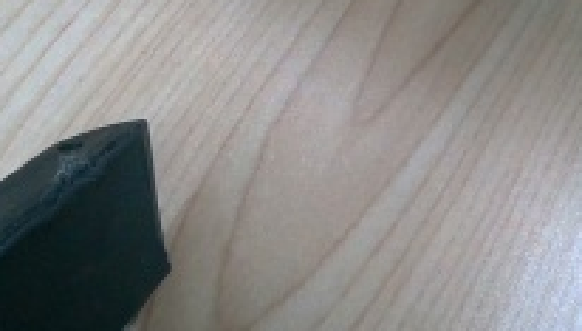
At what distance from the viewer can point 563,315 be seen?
0.09 meters

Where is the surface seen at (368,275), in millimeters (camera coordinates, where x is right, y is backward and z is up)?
(12, -94, -17)

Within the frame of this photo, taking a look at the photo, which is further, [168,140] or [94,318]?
[168,140]

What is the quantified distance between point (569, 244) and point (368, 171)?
34mm

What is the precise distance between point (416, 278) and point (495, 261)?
1.2cm

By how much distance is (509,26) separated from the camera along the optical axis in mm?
105

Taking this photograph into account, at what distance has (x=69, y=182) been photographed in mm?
72

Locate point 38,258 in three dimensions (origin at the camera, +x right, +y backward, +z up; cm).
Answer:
(-2.4, -6.6, -0.9)

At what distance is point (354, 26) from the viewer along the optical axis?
0.362ft

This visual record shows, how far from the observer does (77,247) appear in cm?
7.2

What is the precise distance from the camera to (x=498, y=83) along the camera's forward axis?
102 millimetres

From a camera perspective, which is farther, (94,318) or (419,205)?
(419,205)

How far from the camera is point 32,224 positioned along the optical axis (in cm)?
6.6

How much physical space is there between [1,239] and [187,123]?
0.05 m

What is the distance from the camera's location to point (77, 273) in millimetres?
72

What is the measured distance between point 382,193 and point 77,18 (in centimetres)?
6.6

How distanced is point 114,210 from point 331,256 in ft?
0.11

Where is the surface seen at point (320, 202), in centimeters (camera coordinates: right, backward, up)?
(0.5, -10.0, -0.6)

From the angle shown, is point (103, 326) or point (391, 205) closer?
point (103, 326)

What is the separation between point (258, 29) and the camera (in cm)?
11.4

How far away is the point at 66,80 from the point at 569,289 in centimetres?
9.2
